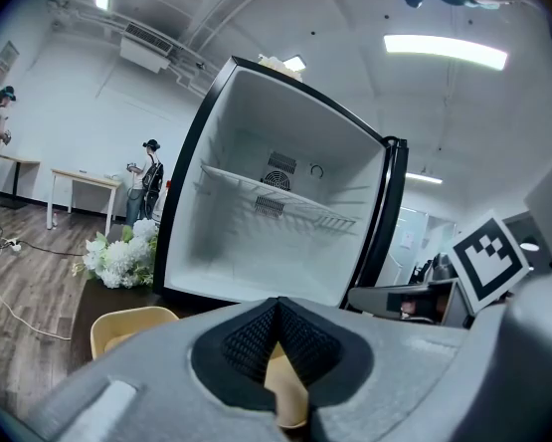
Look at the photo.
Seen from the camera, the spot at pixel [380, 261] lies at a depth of 29.3 centimetres.
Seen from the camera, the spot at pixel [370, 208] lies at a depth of 31.9 centimetres.
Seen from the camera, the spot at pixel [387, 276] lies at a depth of 30.5 centimetres.
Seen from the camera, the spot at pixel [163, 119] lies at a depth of 221.8 centimetres.
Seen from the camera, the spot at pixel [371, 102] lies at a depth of 233.7 centimetres.
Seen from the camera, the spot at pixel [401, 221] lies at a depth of 366.4 centimetres.
